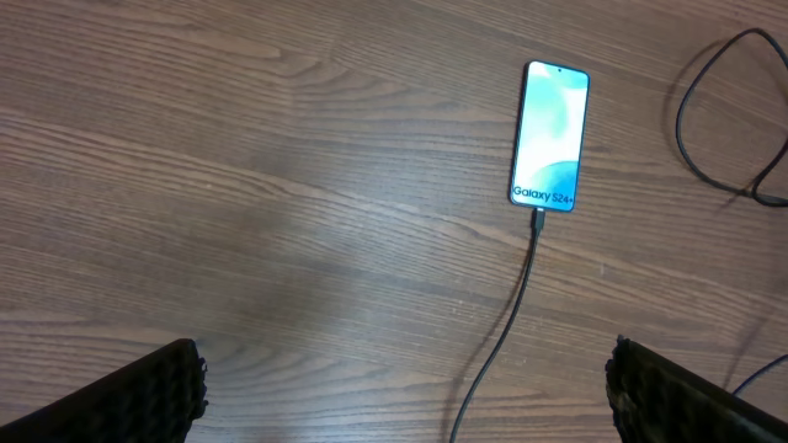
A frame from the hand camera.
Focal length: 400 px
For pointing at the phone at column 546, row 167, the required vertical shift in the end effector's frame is down.
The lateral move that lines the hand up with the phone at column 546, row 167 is 16.2 centimeters right.
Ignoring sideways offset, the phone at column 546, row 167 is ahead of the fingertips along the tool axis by 34.0 centimeters.
